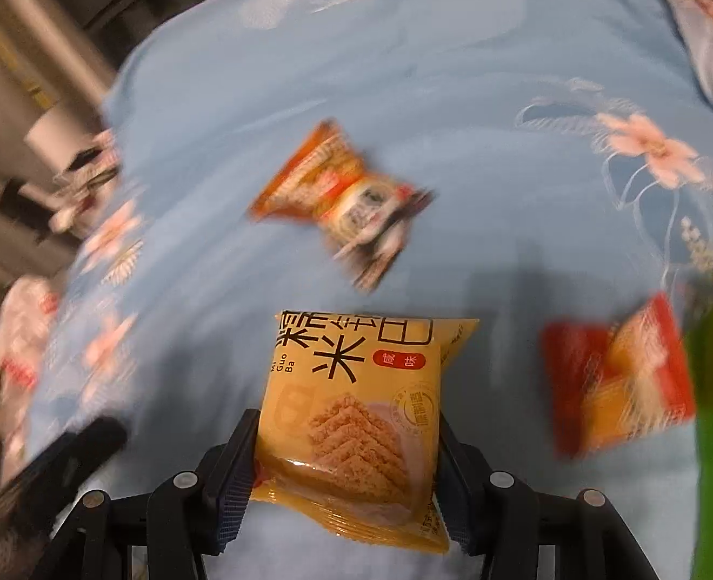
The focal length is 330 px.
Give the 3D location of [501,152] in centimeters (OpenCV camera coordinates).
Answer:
(10.8, -10.5, 21.8)

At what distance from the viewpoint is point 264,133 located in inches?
12.97

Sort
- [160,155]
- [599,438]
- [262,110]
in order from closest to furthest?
[599,438]
[262,110]
[160,155]

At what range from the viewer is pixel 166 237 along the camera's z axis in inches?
10.99

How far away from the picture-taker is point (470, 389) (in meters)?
0.143

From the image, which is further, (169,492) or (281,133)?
(281,133)

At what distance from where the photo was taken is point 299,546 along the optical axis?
12.2 cm

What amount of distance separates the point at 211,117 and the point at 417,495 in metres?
0.493

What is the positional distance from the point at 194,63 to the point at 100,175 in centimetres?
27.7

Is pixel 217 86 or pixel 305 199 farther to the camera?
pixel 217 86

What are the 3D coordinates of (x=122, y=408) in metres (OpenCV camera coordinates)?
(-0.180, 0.086, 0.199)

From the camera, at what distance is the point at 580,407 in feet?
0.357

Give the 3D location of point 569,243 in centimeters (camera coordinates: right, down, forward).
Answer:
(12.4, -3.0, 16.6)

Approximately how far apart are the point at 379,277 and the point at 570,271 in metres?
0.110

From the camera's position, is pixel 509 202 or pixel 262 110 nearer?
pixel 509 202

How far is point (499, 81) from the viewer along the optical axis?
27.2 cm

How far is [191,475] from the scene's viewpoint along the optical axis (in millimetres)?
68

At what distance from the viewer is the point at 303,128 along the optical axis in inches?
12.16

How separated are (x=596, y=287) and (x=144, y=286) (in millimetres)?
342

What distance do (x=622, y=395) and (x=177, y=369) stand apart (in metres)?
0.258

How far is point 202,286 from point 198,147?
256 millimetres

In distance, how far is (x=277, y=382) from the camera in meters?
0.104

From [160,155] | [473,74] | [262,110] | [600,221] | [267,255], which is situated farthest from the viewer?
[160,155]
